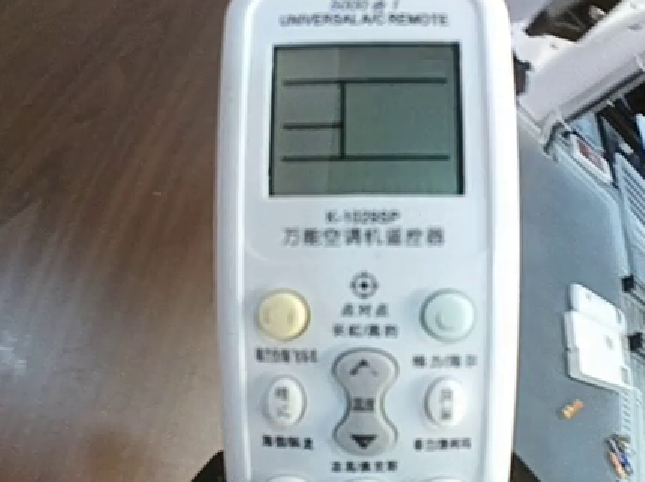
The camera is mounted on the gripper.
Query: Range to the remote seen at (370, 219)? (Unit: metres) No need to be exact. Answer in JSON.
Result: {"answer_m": 0.07}
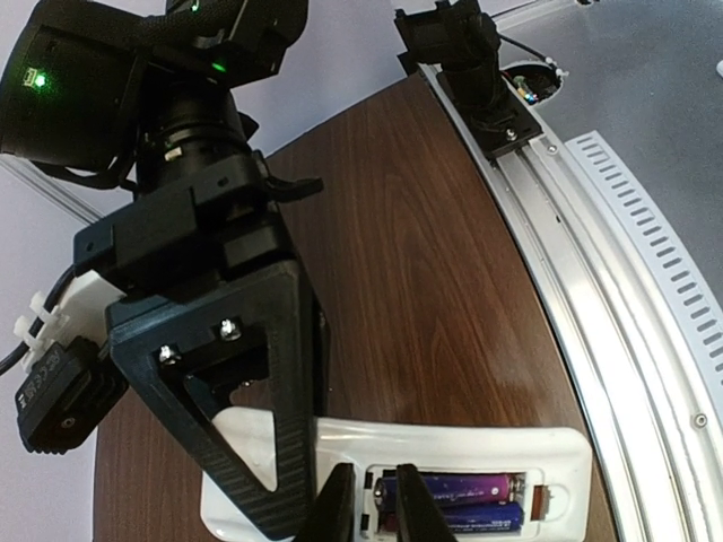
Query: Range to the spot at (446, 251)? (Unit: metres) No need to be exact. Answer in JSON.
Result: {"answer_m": 0.35}
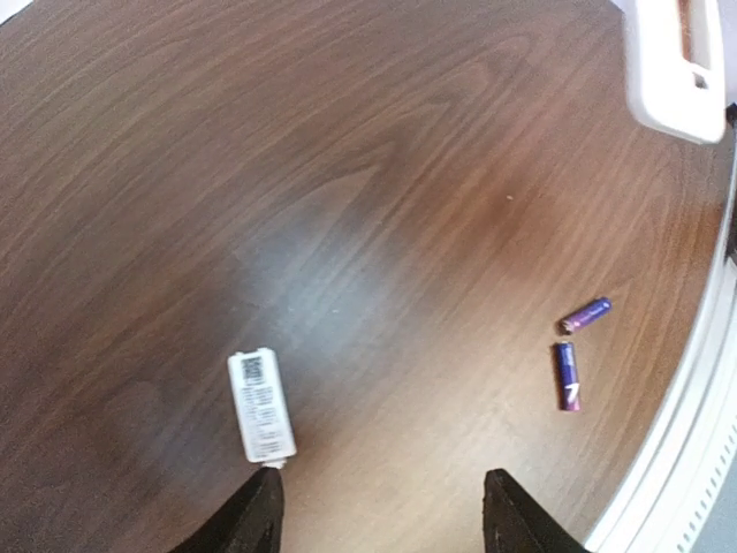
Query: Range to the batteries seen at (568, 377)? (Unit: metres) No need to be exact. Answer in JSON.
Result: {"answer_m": 0.21}
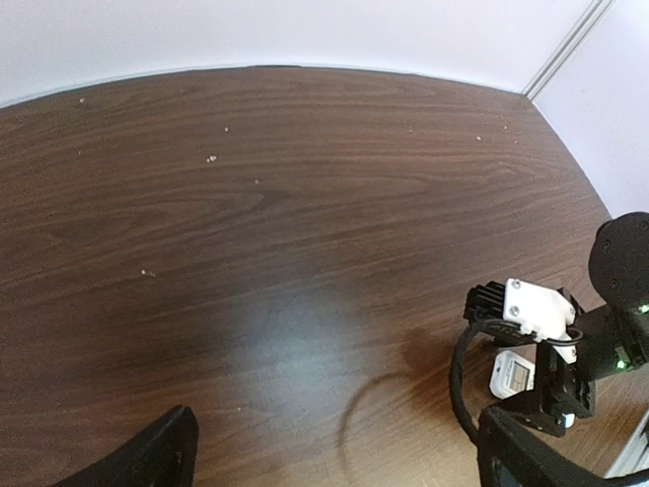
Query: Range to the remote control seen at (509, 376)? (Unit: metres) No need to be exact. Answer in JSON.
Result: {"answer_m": 0.30}
